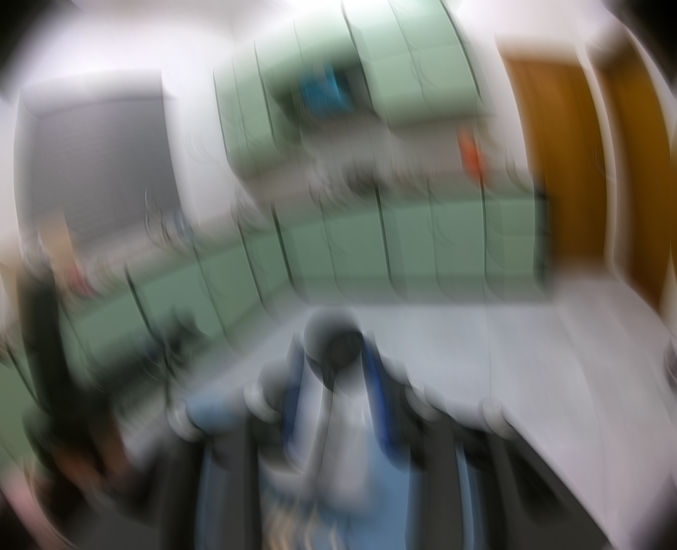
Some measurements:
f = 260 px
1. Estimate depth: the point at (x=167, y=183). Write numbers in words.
one hundred sixty-nine centimetres
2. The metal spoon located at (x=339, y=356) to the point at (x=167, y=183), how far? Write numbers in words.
two hundred thirty-one centimetres
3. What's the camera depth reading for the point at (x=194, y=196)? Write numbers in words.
one hundred ninety-six centimetres
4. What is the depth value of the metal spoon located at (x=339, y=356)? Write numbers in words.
twelve centimetres
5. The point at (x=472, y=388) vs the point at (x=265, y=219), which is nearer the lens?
the point at (x=472, y=388)
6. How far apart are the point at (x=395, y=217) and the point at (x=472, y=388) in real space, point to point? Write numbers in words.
one hundred twenty-four centimetres
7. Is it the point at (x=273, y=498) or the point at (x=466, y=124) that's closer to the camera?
the point at (x=273, y=498)
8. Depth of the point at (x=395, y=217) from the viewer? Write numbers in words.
one hundred seventy-six centimetres
